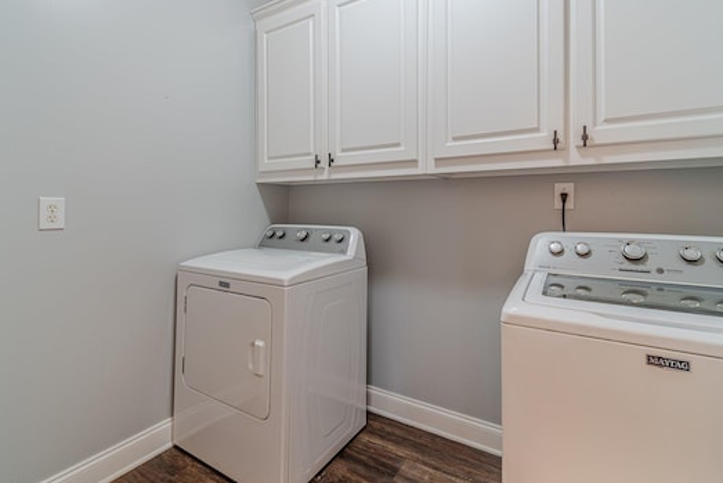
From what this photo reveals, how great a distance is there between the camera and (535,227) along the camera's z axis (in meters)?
1.63

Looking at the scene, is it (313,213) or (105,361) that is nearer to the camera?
(105,361)

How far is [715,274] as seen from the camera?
1172mm

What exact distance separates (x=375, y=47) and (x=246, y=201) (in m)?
1.11

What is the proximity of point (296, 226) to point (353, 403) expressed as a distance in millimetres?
1007

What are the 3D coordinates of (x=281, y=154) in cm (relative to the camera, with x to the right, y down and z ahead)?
(-46, -50, 195)

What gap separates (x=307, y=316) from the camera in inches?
58.2

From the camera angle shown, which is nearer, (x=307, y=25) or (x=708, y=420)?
(x=708, y=420)

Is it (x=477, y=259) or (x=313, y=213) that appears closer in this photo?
(x=477, y=259)

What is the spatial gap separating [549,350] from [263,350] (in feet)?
3.32

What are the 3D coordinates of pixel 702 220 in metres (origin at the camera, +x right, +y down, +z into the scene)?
(1.29, -0.08, 1.36)

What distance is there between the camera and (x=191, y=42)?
1.72 metres

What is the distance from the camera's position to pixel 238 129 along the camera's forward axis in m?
1.98

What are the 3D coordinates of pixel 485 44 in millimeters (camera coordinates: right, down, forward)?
(492, -783, 1361)

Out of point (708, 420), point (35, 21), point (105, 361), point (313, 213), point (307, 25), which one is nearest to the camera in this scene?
point (708, 420)

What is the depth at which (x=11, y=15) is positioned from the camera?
115 centimetres

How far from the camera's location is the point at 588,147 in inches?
48.6

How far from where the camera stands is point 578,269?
1.33 m

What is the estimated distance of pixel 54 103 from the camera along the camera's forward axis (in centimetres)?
127

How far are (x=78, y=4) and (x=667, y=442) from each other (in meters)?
2.31

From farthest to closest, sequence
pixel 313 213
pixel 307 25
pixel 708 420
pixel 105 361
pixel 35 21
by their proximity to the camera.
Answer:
pixel 313 213 → pixel 307 25 → pixel 105 361 → pixel 35 21 → pixel 708 420

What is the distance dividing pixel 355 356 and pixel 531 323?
110 cm

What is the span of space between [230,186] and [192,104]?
1.51ft
